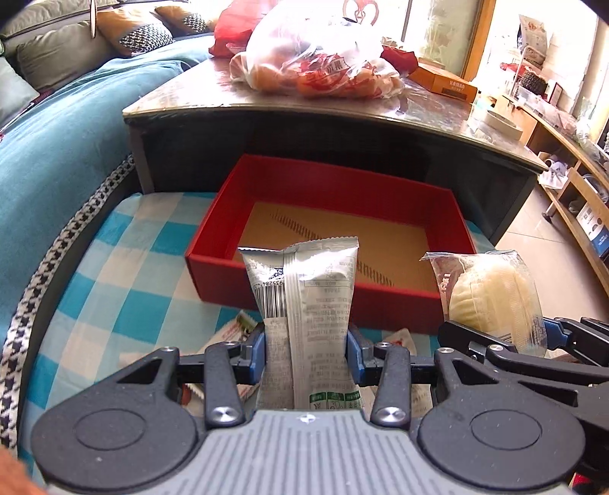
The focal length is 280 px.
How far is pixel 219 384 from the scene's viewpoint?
0.074 meters

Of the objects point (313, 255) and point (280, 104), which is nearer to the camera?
point (313, 255)

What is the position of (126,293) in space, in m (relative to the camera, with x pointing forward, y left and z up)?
(0.267, 0.200, -0.032)

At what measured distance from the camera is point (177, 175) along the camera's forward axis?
0.363 m

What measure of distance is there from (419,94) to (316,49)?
26.9 cm

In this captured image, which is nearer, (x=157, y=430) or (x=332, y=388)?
(x=157, y=430)

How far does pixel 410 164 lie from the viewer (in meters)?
0.348

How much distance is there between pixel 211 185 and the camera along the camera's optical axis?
38.1cm

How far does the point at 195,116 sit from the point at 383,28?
3491 mm

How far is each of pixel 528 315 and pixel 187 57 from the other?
0.861 meters

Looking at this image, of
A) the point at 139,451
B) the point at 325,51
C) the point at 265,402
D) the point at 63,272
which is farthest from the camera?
the point at 325,51

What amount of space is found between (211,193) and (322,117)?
0.195 metres

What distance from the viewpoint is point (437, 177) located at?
1.191ft

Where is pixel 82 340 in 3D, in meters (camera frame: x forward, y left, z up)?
(0.222, 0.236, -0.080)

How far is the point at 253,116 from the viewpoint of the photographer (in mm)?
291

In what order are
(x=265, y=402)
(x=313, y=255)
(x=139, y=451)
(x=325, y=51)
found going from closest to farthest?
(x=139, y=451), (x=265, y=402), (x=313, y=255), (x=325, y=51)

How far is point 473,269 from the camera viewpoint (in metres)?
0.135

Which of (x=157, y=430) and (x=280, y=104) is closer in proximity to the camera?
(x=157, y=430)

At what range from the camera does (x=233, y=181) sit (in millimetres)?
312

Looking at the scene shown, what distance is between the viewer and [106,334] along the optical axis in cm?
23.4

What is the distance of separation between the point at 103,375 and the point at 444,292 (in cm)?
29.5

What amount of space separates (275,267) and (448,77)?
60.9cm

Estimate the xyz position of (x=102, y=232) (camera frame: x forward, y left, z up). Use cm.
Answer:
(30.9, 27.5, 4.4)
